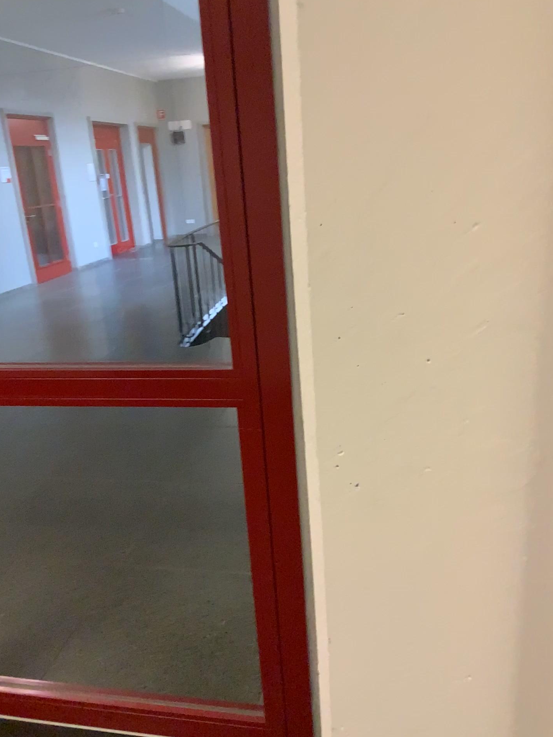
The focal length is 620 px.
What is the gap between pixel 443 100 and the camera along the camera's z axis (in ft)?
1.82

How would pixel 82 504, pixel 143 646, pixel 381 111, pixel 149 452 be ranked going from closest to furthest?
pixel 381 111 < pixel 143 646 < pixel 82 504 < pixel 149 452

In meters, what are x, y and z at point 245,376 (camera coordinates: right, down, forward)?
(-0.07, 0.02, 1.35)

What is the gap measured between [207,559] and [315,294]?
2101 mm

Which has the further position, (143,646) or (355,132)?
(143,646)

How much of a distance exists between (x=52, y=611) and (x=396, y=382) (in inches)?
82.2

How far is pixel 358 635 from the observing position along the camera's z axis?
76cm

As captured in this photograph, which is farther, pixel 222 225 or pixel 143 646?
pixel 143 646

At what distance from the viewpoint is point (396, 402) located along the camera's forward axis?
659mm

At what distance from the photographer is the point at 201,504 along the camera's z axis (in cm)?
297

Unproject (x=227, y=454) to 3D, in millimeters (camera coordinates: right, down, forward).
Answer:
(-274, 484, 3472)

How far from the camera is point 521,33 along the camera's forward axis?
0.53 m

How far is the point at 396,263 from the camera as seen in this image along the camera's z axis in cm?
61

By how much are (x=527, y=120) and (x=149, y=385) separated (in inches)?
40.2

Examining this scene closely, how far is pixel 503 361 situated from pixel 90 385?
1.05 m

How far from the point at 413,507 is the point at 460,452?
0.28ft

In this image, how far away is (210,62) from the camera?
1158mm

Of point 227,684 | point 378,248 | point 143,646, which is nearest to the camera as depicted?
point 378,248

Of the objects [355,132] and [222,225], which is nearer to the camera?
[355,132]

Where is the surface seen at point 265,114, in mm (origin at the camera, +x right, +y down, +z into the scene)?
(-21, -478, 1157)

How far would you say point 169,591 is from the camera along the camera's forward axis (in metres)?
2.36

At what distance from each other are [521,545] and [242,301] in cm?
78

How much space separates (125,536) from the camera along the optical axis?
273cm
